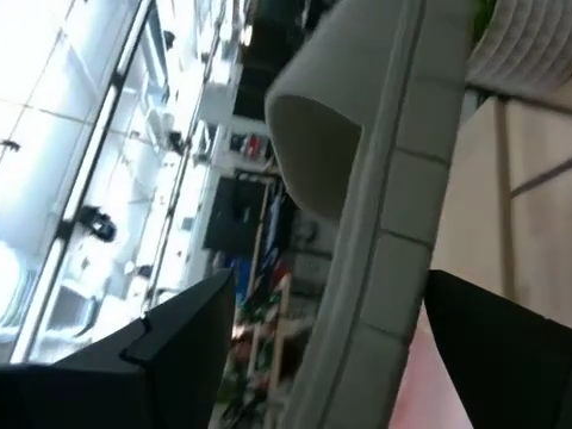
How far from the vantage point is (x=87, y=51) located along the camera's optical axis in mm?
3690

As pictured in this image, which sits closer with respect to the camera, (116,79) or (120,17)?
(116,79)

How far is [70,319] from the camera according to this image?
3.818m

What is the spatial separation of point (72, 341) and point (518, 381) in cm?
457.5

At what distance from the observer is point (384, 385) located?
0.085m

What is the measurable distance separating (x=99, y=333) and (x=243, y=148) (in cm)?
277.9

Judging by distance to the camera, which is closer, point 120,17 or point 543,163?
point 543,163

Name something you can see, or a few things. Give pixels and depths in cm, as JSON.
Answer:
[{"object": "sole", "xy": [377, 274], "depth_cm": 9.1}]

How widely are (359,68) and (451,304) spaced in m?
0.067

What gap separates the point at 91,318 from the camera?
4.153 m

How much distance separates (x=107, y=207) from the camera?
4.600m

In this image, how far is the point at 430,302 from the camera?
10.1 cm

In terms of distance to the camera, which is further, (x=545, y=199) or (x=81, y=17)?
(x=81, y=17)

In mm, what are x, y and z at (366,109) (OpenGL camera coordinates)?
(21, 28, -102)

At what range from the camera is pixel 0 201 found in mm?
2903

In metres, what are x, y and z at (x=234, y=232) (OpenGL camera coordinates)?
(-0.428, -0.154, -3.220)

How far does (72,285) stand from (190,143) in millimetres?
2145

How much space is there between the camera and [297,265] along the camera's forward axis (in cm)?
354.0
